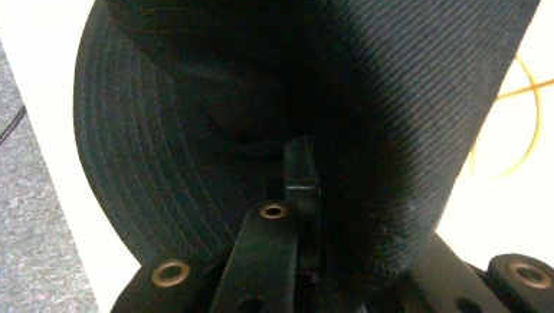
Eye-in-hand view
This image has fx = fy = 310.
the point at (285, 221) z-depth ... 7.5 cm
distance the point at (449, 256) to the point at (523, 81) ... 37.2 cm
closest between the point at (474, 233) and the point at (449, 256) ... the point at (449, 256)
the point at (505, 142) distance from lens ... 32.0 cm
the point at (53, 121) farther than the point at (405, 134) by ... 20.5 cm
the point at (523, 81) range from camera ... 33.1 cm
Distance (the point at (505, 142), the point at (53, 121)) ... 42.9 cm
